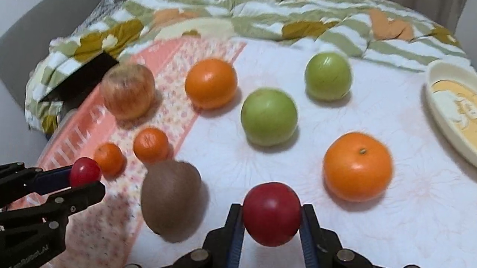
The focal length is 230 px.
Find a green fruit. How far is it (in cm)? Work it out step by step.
Pixel: (269, 114)
Edge pixels: (268, 88), (268, 146)
Apparent size = 146 - 88 = 58 px
Real size: about 5.1 cm
Depth = focal length * real size / apparent size = 230 * 5.1 / 58 = 20.2 cm
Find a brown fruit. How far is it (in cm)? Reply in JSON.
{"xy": [172, 185], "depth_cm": 15.8}
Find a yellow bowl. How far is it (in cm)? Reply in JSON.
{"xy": [461, 94], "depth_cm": 25.4}
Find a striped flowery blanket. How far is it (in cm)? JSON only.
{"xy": [284, 9], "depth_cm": 77.9}
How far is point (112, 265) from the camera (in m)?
0.16
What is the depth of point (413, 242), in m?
0.16
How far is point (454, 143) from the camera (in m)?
0.19
